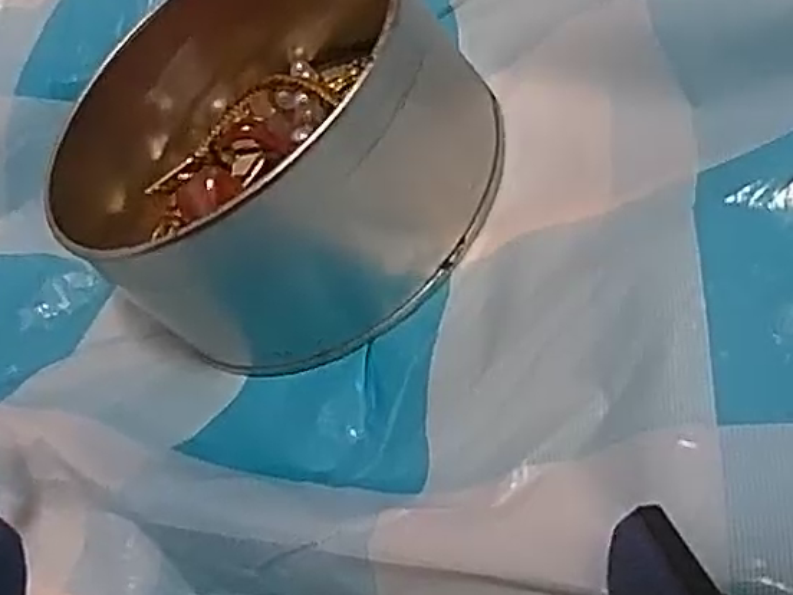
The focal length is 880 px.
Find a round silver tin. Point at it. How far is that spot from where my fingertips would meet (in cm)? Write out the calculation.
Where the fingertips would meet: at (325, 541), depth ≈ 12.9 cm
Round silver tin: at (315, 253), depth ≈ 16.9 cm
Ahead = object depth - fingertip depth = 16.9 - 12.9 = 4.0 cm
Right of the fingertips ≈ -0.2 cm
Down from the fingertips ≈ -4.5 cm
Total distance = √(ahead² + right² + down²) = √(4.0² + (-0.2)² + (-4.5)²) = 6.0 cm
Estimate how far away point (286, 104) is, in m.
0.231
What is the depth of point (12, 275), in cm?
25.1
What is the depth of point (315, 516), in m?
0.147
